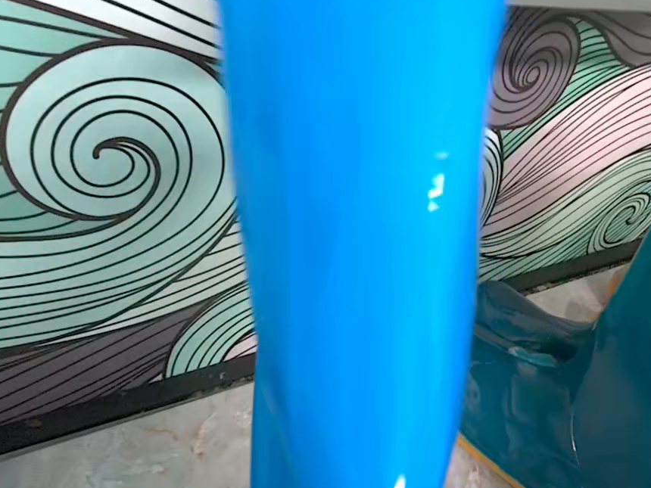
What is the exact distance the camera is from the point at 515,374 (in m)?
0.390

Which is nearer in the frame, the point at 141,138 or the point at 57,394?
the point at 141,138

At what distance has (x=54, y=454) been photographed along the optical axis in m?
0.374

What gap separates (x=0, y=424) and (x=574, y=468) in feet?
1.416

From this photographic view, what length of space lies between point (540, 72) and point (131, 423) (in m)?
0.423

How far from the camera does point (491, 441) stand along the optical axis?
38.4 centimetres

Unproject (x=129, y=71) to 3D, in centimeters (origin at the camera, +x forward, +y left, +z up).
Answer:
(29.7, 10.4, 8.5)

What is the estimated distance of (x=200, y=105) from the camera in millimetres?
325

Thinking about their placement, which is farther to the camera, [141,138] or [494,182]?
[494,182]

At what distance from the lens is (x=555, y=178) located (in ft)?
1.733

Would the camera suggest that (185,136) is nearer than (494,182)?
Yes

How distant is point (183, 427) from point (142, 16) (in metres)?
0.270

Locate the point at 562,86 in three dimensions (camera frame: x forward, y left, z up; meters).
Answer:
(0.447, -0.211, 0.129)

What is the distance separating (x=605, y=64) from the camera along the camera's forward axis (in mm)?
451

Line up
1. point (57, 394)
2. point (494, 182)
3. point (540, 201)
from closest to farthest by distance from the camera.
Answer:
1. point (57, 394)
2. point (494, 182)
3. point (540, 201)

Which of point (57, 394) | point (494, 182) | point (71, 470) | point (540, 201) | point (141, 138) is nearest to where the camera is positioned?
point (141, 138)

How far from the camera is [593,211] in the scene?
60.9cm

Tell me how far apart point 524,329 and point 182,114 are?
12.29 inches

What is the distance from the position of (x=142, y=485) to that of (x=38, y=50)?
26.5 centimetres

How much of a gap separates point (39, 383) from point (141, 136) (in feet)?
0.674

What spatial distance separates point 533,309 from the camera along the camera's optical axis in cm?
45.5

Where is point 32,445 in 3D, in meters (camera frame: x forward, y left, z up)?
(0.386, 0.214, -0.140)

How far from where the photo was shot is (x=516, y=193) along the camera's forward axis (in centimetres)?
51.7
